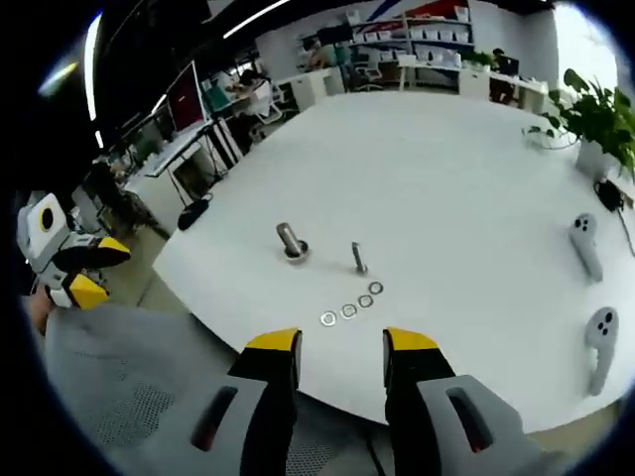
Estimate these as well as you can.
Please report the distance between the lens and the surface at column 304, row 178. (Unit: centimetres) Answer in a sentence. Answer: The z-distance from the camera to the surface at column 304, row 178 is 45.7 centimetres.
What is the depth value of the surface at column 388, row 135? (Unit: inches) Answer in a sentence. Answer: Seen from the camera, the surface at column 388, row 135 lies at a depth of 20.3 inches.
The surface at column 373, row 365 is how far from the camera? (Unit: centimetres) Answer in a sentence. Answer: The distance between the lens and the surface at column 373, row 365 is 19.4 centimetres.
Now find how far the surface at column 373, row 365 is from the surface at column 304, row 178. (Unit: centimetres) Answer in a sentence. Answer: The segment joining the surface at column 304, row 178 and the surface at column 373, row 365 has a length of 39.4 centimetres.
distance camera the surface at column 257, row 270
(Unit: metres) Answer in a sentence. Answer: The surface at column 257, row 270 sits 0.315 metres from the camera.
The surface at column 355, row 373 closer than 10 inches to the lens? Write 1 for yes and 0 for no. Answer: 1
